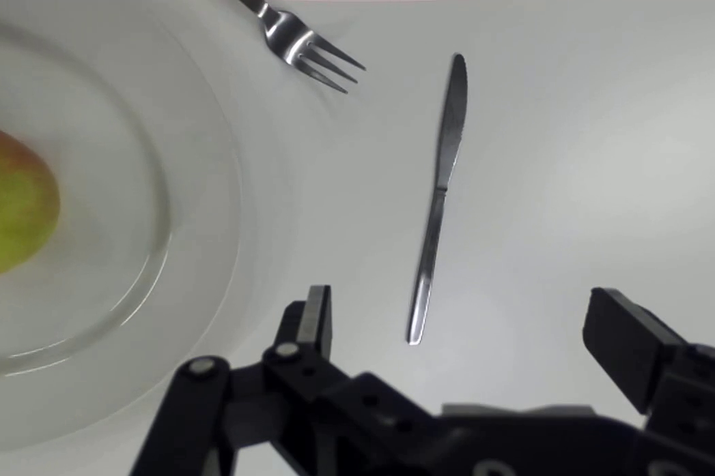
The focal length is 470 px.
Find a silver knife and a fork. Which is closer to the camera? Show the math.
Silver knife: pixel (440, 191), depth ≈ 33.5 cm
Fork: pixel (296, 44), depth ≈ 27.6 cm
Depths: 27.6 < 33.5
Answer: fork
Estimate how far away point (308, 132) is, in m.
0.294
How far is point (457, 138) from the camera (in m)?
0.332
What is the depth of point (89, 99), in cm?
24.0
